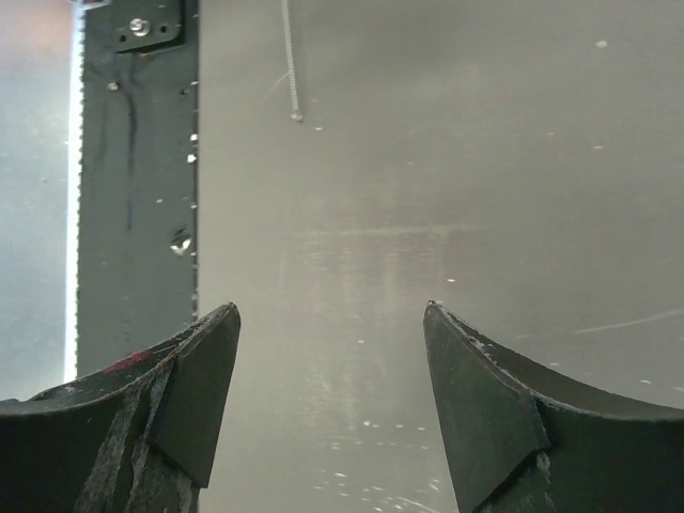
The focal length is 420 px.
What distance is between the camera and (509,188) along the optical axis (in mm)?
263

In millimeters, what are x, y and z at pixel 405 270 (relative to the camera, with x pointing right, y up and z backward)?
(42, -7, -280)

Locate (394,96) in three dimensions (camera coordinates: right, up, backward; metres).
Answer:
(0.036, 0.112, -0.287)

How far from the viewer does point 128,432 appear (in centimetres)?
7.0

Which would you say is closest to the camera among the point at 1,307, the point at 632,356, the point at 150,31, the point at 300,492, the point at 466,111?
the point at 632,356

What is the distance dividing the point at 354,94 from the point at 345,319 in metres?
0.16

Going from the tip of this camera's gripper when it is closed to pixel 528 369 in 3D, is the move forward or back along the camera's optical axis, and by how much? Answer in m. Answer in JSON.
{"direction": "back", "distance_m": 0.058}

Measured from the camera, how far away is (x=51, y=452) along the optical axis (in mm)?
52

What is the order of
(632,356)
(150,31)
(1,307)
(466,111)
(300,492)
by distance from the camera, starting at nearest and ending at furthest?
1. (632,356)
2. (466,111)
3. (300,492)
4. (150,31)
5. (1,307)

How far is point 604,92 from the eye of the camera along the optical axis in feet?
0.82

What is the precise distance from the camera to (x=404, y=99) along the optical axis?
285mm

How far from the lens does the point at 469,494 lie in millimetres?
101

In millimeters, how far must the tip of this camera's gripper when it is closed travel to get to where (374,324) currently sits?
140

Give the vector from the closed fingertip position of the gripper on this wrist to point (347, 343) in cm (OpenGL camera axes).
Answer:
(0.8, -3.7, -14.0)

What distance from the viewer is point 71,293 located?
1.166 feet

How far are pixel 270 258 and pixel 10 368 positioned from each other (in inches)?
10.68

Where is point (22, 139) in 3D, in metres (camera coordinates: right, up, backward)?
(-0.293, 0.111, -0.380)

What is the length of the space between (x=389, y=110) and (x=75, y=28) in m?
0.30

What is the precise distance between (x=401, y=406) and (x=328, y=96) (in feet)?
0.73

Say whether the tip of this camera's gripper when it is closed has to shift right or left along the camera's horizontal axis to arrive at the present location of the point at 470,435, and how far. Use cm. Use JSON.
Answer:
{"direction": "right", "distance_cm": 3.5}

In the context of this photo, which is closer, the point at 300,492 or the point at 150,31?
the point at 300,492

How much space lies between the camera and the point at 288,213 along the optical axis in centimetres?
30.6

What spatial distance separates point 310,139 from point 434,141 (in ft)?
0.29

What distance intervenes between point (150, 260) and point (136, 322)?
0.05 metres

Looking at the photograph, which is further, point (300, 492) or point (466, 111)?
point (300, 492)

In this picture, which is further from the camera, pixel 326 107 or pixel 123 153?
pixel 123 153

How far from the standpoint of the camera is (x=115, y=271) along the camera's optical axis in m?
0.34
